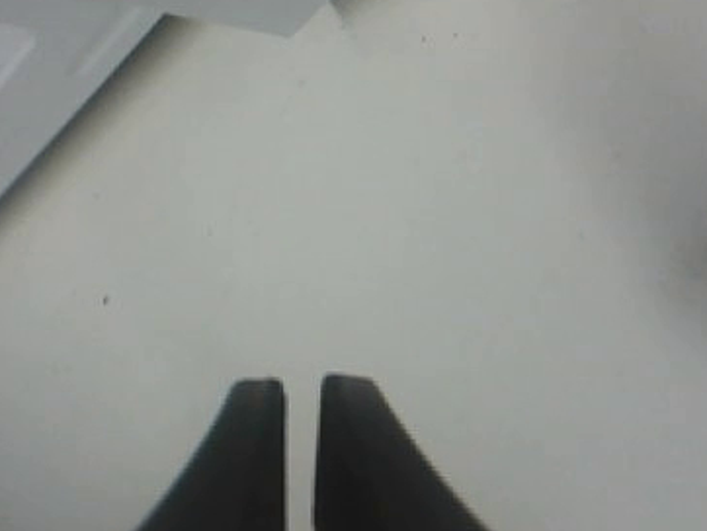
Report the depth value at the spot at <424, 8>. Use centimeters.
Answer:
about 21.9 centimeters
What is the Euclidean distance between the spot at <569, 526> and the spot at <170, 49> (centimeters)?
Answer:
about 16.3 centimeters
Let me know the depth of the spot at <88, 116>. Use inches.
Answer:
about 11.6 inches
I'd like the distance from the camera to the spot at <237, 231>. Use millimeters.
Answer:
about 258 millimeters
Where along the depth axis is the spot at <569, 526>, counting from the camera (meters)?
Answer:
about 0.201 meters
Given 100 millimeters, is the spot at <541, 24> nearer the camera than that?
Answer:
nope
